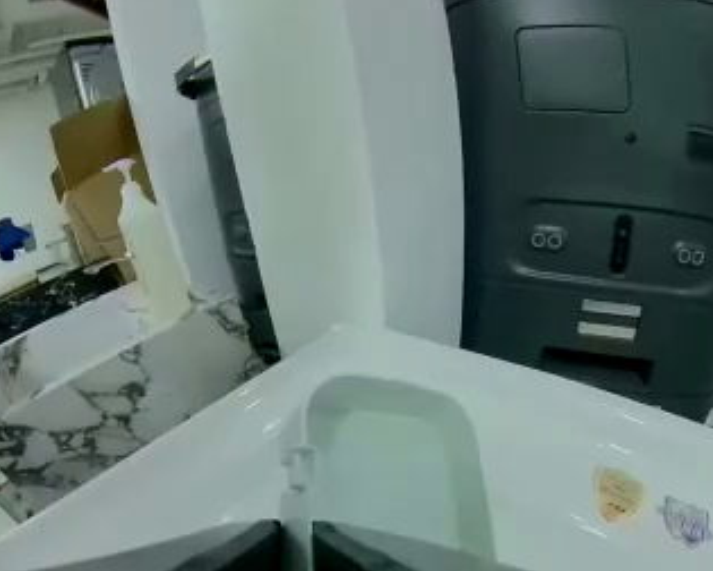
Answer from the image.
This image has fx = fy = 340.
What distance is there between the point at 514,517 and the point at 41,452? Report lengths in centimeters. 55.6 cm.
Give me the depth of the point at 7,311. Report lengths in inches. 30.6 in.
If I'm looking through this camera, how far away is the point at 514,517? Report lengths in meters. 0.187 m.
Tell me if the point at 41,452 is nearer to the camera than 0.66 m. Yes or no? Yes.
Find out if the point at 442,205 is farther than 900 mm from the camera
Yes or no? No.
